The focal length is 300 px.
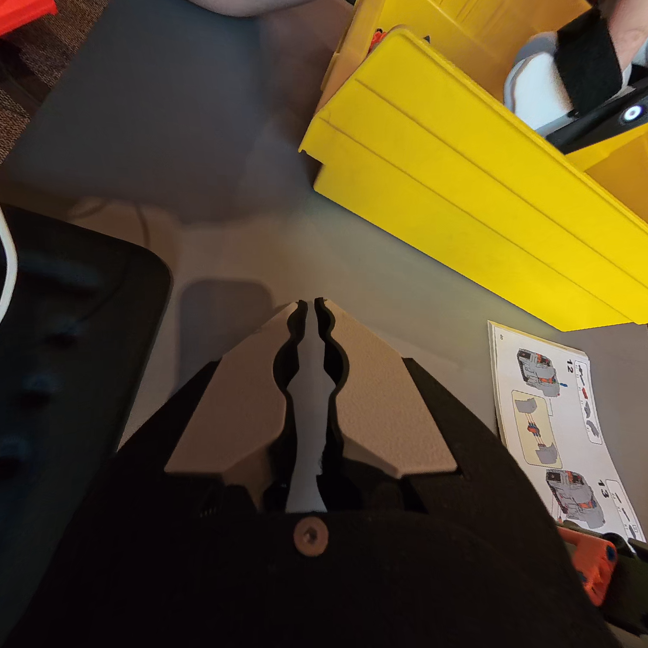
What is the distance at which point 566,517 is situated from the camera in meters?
0.201

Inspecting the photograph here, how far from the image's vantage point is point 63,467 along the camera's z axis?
9.9cm

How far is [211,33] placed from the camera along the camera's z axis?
0.688 ft

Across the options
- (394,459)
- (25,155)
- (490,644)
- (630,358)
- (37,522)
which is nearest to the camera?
(490,644)

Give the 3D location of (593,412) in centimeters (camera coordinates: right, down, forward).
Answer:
(23.7, 7.9, 26.9)

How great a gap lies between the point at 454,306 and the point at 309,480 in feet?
0.545

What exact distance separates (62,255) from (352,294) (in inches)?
5.79

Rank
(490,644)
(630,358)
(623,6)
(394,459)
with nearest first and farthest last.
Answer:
(490,644) → (394,459) → (623,6) → (630,358)

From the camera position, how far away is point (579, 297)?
0.755ft

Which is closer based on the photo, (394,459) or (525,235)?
(394,459)

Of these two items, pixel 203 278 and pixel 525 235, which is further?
pixel 525 235

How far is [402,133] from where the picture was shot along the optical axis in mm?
151

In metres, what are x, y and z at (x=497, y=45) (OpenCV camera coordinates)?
(0.148, -0.238, 0.265)

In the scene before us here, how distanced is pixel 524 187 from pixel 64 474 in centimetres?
23.7

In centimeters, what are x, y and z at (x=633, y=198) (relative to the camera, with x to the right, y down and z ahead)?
(28.1, -11.3, 28.2)

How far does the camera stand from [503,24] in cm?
25.4

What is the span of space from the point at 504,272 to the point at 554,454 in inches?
5.61

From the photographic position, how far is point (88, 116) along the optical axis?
0.156 m

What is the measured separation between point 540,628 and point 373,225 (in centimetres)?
21.5

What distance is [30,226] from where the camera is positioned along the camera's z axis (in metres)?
0.114

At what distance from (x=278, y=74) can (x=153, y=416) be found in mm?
258

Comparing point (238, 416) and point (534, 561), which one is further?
point (238, 416)

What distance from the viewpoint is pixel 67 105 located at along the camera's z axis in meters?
0.153
